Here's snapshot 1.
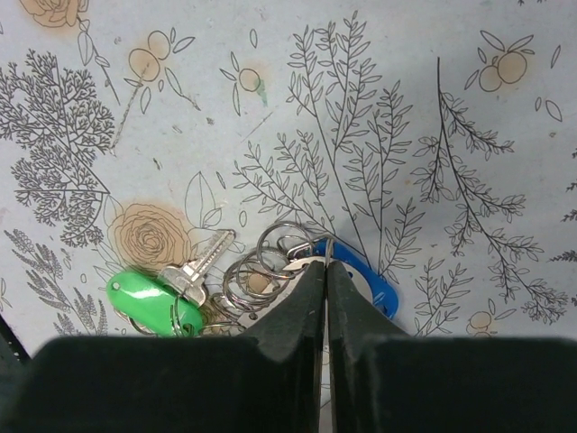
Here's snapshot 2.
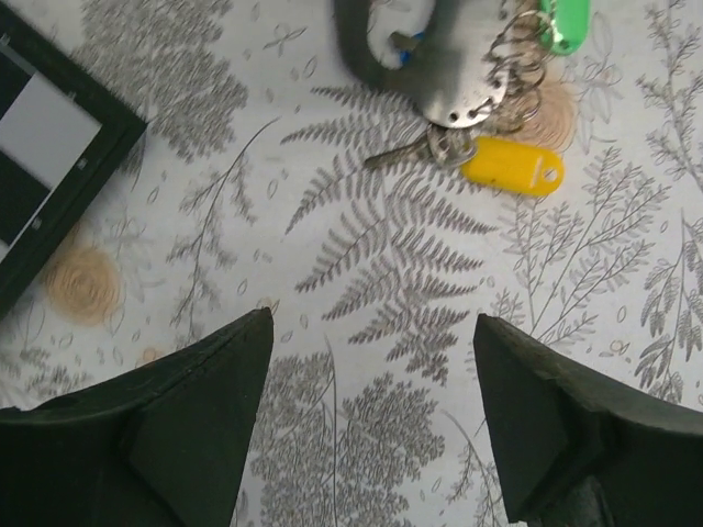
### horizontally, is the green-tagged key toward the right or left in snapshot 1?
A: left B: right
A

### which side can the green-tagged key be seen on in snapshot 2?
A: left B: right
B

